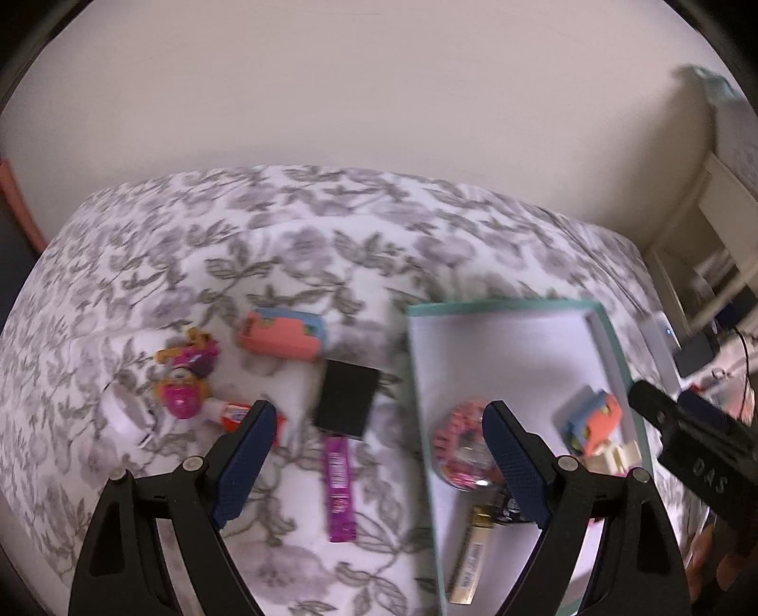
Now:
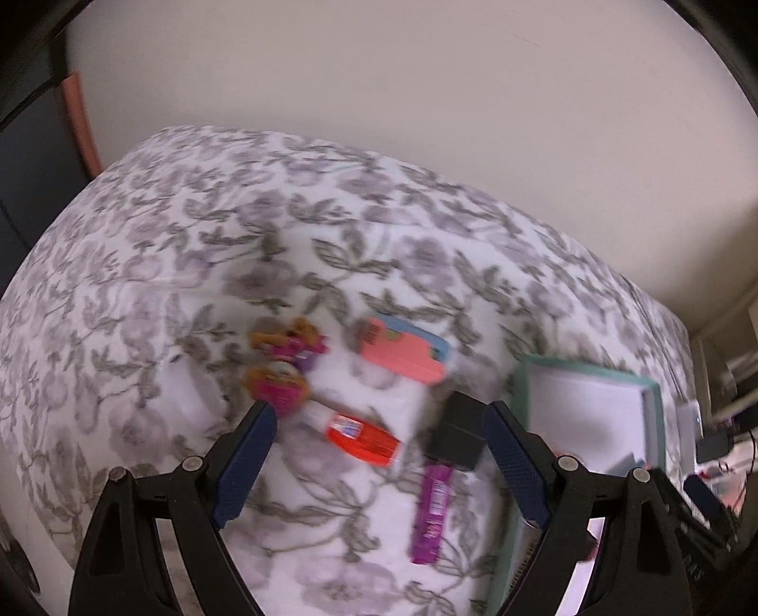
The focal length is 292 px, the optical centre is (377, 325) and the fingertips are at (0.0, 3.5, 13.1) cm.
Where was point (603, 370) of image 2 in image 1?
[524, 303]
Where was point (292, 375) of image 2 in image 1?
[187, 378]
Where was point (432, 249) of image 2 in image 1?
[311, 237]
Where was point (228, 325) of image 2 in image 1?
[147, 352]
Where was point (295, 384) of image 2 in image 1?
[189, 385]
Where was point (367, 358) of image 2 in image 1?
[251, 350]
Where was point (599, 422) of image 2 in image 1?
[532, 361]
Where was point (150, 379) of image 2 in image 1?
[100, 413]
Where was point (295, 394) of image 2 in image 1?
[191, 394]
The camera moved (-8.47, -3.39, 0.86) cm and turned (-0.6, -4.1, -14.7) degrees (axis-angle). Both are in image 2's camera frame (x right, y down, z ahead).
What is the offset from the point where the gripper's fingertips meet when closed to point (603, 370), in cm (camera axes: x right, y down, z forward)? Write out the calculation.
In image 1: (524, 303)
Lens distortion: too large to triangulate
Estimated depth ~ 23.1 cm
Right of the camera ~ 23.2 cm
Down from the camera ~ 4.6 cm
Offset = (right, down, depth) - fingertips = (23.2, 4.6, 23.1) - (0.0, 3.5, 13.1) = (23.2, 1.1, 10.0) cm
If I closed now, would that point be between the fingertips? no
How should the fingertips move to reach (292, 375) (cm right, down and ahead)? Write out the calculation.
In image 1: (187, 378)
Lens distortion: too large to triangulate
Estimated depth ~ 19.7 cm
Right of the camera ~ -6.0 cm
Down from the camera ~ 3.5 cm
Offset = (right, down, depth) - fingertips = (-6.0, 3.5, 19.7) - (0.0, 3.5, 13.1) = (-6.0, 0.0, 6.6) cm
If I closed now, would that point be between the fingertips? no
